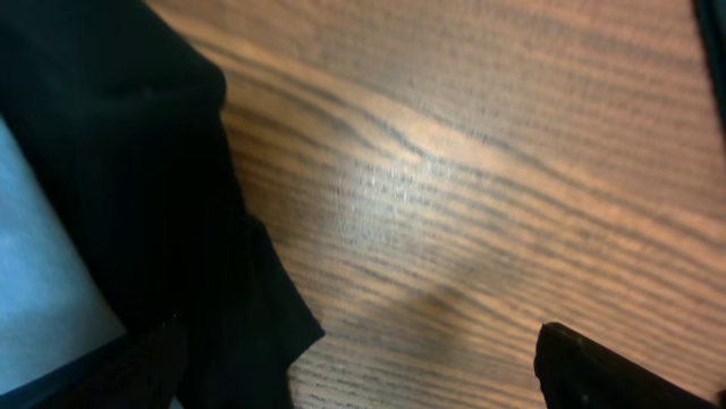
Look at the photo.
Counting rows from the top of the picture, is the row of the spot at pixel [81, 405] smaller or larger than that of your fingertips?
Larger.
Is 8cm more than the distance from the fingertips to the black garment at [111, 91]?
No.
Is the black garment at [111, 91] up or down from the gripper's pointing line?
Up.
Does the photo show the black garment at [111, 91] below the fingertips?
No.
